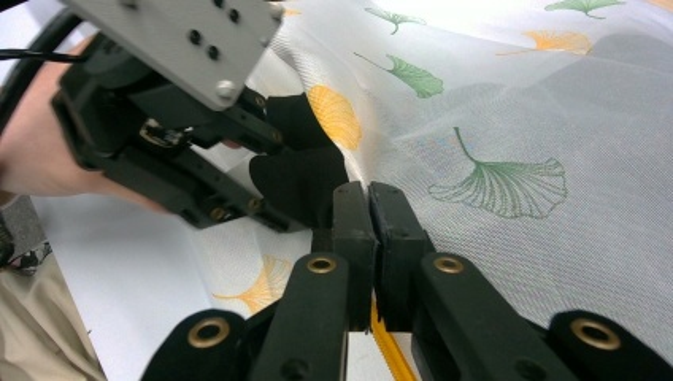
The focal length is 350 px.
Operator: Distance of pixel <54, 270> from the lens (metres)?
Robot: 0.282 m
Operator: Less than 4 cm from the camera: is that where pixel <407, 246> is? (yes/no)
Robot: no
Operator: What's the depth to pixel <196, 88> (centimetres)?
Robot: 10.9 cm
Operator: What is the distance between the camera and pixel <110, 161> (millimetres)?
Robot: 144 mm
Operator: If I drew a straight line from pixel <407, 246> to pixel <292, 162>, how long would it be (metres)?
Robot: 0.129 m
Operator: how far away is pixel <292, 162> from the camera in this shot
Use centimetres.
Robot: 19.7 cm
